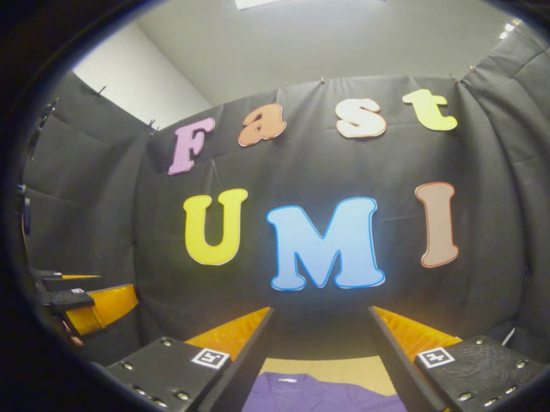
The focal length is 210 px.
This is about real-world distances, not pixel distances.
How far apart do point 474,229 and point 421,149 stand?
0.395 metres

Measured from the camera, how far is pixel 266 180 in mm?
738

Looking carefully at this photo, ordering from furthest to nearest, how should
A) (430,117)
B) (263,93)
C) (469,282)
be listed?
(263,93)
(430,117)
(469,282)

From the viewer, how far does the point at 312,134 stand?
741mm

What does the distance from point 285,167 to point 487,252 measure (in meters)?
0.830

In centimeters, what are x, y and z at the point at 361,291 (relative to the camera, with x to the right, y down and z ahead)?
(24.9, 29.8, 53.9)

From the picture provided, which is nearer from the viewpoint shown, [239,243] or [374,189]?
[374,189]

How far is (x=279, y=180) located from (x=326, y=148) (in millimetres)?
212

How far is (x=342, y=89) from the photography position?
0.794m

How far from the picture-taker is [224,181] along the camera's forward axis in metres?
0.793

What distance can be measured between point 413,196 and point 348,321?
1.671ft

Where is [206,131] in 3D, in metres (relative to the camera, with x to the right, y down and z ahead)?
(-0.324, -0.373, 0.852)

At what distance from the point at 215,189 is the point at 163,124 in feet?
1.987

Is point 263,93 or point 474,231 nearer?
point 474,231

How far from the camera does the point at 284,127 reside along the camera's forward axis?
30.91 inches

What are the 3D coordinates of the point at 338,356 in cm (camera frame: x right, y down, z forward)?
(17.6, 58.3, 50.6)

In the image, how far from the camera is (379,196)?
1.939 ft

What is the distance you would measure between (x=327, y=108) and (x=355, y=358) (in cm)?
112.0

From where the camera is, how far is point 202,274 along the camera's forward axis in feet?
2.370

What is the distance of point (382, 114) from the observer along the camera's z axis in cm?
68.6

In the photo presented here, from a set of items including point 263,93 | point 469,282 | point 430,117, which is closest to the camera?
point 469,282

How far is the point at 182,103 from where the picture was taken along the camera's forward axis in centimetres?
108.0
